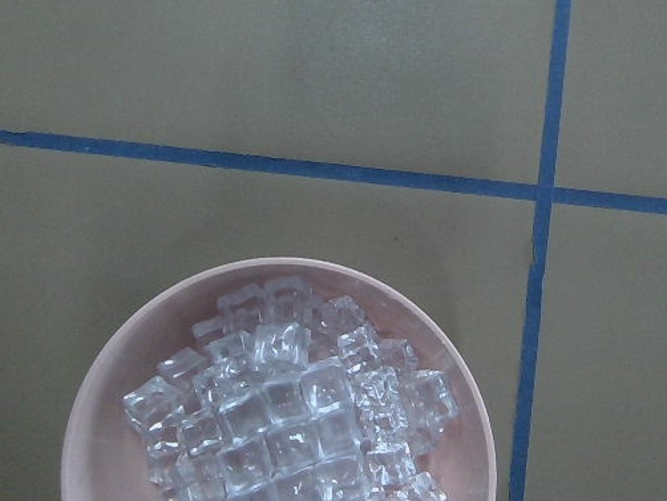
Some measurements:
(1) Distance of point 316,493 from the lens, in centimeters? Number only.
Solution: 32.4
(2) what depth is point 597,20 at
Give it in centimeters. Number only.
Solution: 39.2
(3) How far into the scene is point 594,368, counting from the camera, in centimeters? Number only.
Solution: 38.3
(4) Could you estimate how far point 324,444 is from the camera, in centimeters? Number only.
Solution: 32.4
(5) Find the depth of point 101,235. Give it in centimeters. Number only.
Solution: 39.0
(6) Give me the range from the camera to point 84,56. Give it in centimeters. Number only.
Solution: 39.5
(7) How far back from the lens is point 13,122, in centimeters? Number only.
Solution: 39.3
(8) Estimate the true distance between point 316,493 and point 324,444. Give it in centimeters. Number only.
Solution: 2.6
